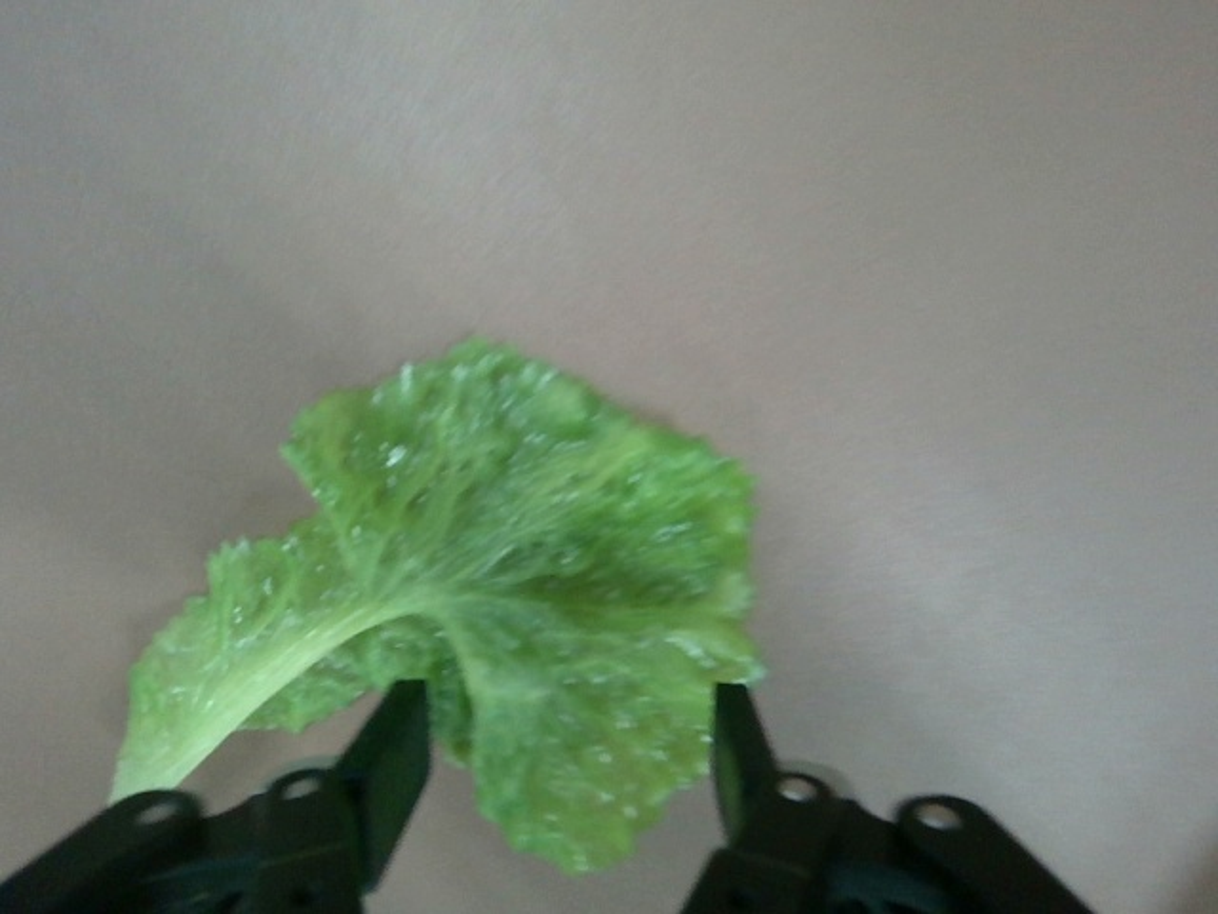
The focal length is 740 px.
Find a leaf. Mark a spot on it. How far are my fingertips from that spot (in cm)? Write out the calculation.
Where the fingertips would meet: pixel (568, 744), depth: about 16.4 cm
Leaf: pixel (516, 593), depth: about 18.3 cm
Forward = object depth - fingertip depth = 18.3 - 16.4 = 1.9 cm
Right of the fingertips: about -1.4 cm
Down from the fingertips: about -3.1 cm
Straight-line distance = sqrt(forward^2 + right^2 + down^2) = sqrt(1.9^2 + (-1.4)^2 + (-3.1)^2) = 3.9 cm
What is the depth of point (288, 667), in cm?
18.4
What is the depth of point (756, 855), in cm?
9.2
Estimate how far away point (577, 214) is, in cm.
18.3
